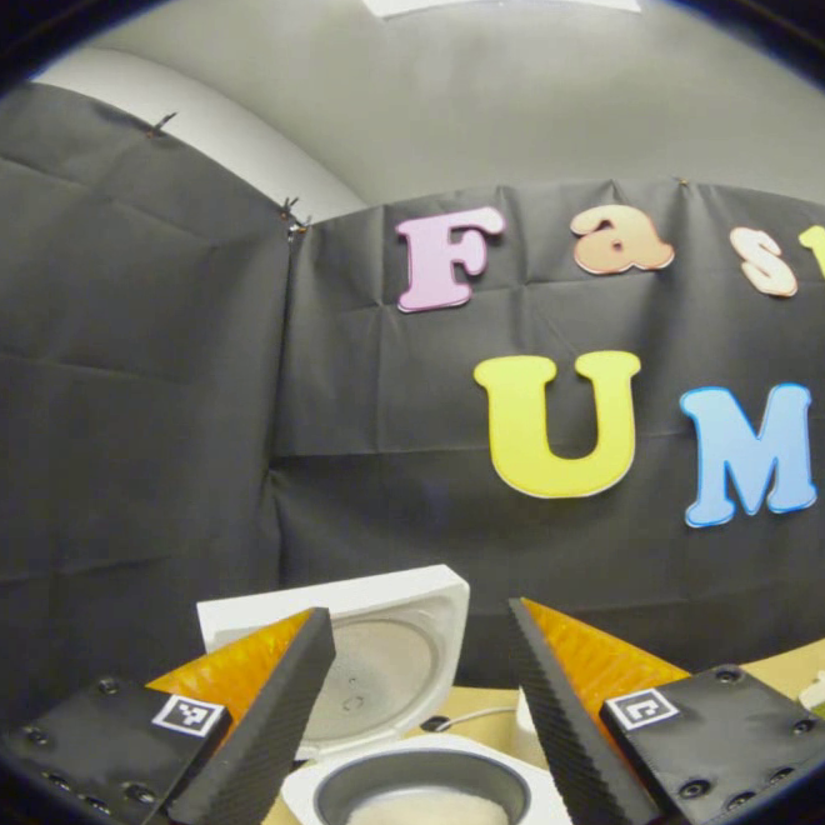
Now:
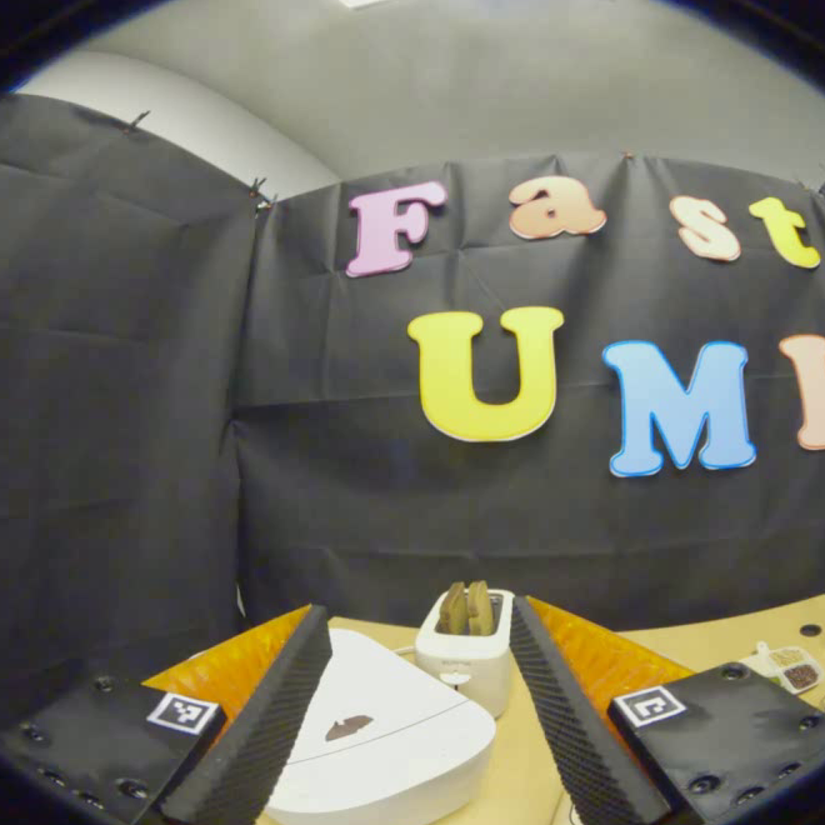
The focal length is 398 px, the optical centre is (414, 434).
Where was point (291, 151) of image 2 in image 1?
[313, 169]
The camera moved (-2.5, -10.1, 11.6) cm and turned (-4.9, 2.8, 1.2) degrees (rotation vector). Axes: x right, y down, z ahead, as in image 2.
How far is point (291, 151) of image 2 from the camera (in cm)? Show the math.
Same point in image 1: (313, 169)
Lens distortion: too large to triangulate
Estimated depth ≈ 193.3 cm
